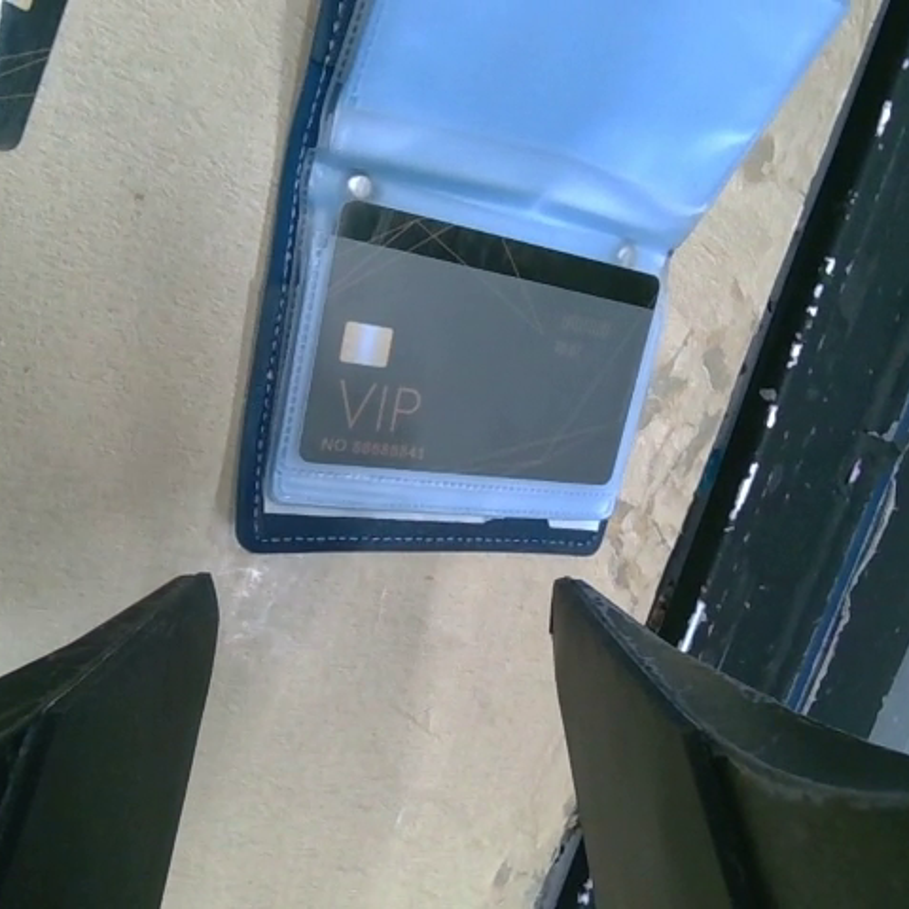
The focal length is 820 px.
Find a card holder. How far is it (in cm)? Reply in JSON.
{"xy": [525, 131], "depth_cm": 16.9}
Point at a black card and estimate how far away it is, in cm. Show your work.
Location: (485, 330)
Edges: (453, 472), (502, 238)
Span in the image = √((502 - 453)² + (472 - 238)²) = 239 px
Physical span ≈ 5.3 cm
Distance = focal length × physical span / span in the image = 820 × 5.3 / 239 = 18.2 cm
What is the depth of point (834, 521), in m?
0.27
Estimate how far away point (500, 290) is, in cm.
18.0
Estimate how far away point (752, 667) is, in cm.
26.9
